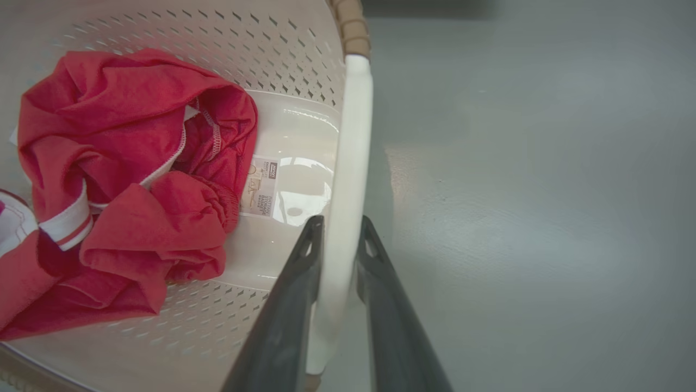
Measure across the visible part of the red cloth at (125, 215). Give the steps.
Physical size ≈ 20.3 cm
Edges: (111, 320), (148, 49)
Size in pixels = sqrt((148 - 111)^2 + (320 - 49)^2) = 274 px
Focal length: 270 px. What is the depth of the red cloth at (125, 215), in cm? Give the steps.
Distance from the camera = focal length * physical size / size in pixels = 270 * 20.3 / 274 = 20.0 cm
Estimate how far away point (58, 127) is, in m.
0.167
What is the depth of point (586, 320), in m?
0.203
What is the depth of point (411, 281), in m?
0.230
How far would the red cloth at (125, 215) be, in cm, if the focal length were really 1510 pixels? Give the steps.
Distance from the camera = focal length * physical size / size in pixels = 1510 * 20.3 / 274 = 111.9 cm
